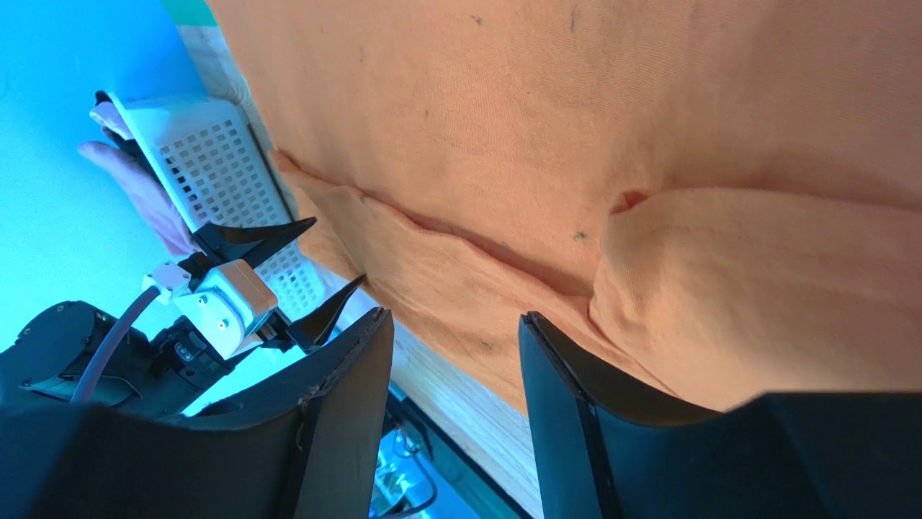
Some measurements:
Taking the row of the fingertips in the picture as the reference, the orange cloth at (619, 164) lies above it.
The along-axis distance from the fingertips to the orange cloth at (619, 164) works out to 0.039 m.
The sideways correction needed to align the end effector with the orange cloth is 0.055 m to the right.
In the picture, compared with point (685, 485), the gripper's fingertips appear higher.
